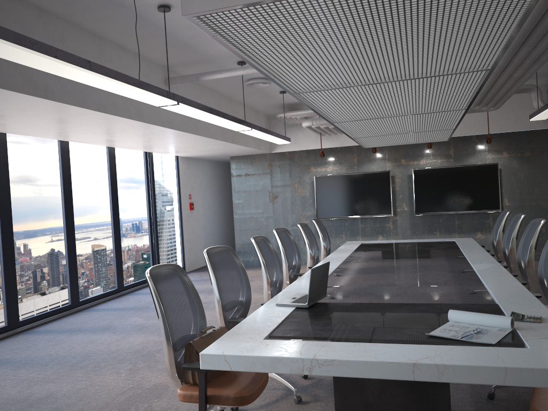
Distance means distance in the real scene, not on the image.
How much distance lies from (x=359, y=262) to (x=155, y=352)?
243 centimetres

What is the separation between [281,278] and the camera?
4954 mm

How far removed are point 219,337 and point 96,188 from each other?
5.60 metres

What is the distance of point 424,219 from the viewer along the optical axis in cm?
977

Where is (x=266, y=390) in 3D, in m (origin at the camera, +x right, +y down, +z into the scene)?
(-0.06, 1.49, 3.83)

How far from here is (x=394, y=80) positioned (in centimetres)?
323

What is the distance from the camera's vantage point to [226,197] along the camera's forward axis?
507 inches

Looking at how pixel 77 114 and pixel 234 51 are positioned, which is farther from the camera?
pixel 77 114

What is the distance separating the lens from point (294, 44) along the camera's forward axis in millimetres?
2378

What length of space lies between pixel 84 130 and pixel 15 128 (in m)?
0.77

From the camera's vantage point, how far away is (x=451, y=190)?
9.48m

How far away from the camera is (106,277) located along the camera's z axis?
7965 mm

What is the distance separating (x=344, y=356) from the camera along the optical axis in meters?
2.34

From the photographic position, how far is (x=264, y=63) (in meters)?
2.70

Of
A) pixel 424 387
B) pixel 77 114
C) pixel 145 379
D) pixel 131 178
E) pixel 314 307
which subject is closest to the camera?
pixel 424 387

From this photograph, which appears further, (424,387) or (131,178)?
(131,178)

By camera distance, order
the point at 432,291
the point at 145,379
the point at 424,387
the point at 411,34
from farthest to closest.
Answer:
the point at 145,379, the point at 432,291, the point at 424,387, the point at 411,34

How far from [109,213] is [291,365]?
648cm

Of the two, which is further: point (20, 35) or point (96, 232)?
point (96, 232)

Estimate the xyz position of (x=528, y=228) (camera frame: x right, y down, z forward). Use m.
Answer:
(2.69, 0.25, 5.02)

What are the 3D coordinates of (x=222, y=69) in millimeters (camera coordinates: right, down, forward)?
(-705, -1878, 6543)

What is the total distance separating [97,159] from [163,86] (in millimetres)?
2383

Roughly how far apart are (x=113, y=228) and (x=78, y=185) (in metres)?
1.09
